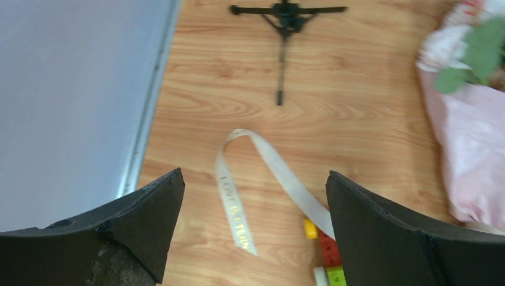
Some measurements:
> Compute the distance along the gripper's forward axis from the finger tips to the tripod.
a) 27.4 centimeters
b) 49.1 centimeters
a
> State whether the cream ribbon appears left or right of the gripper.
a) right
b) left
a
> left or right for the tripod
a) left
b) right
b
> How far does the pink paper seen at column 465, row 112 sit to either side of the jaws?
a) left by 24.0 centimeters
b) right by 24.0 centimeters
b
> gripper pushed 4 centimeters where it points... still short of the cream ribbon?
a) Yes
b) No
a
